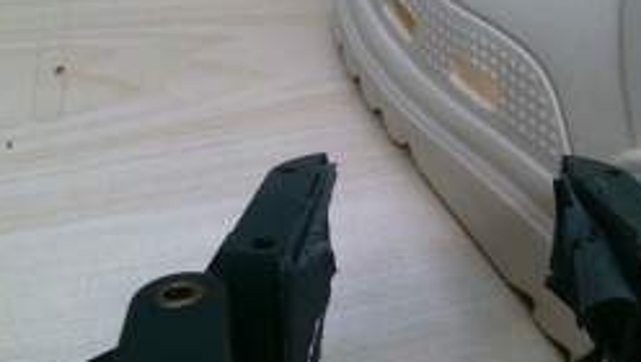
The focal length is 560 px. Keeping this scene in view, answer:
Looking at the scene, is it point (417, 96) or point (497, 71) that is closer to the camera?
point (497, 71)

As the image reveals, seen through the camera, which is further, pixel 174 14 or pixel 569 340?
pixel 174 14

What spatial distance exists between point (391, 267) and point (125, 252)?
2.74 inches

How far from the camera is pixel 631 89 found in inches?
3.74

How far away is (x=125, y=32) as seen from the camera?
0.670 feet

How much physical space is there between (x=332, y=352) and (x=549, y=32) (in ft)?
0.293

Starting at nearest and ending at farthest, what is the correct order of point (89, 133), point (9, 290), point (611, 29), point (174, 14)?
point (611, 29) → point (9, 290) → point (89, 133) → point (174, 14)

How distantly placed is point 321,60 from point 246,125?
38mm

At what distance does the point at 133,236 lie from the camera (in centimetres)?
15.6

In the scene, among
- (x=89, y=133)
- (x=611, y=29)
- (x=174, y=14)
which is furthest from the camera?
(x=174, y=14)

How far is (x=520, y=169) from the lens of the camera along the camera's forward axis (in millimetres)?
122

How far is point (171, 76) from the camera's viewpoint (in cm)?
19.1

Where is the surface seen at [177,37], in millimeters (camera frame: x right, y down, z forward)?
(-49, -50, 203)

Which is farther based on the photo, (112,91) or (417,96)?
(112,91)

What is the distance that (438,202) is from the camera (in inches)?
6.35

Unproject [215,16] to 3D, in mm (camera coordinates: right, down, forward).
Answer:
(-37, -60, 209)

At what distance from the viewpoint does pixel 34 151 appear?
173 millimetres

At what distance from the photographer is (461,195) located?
0.153 m

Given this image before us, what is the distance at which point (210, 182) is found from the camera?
16.6 centimetres

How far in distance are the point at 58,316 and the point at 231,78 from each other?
88 millimetres

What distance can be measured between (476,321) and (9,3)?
7.64 inches

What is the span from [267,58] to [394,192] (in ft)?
0.227

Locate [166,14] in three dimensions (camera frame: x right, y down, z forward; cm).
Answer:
(-5.5, -6.0, 21.0)
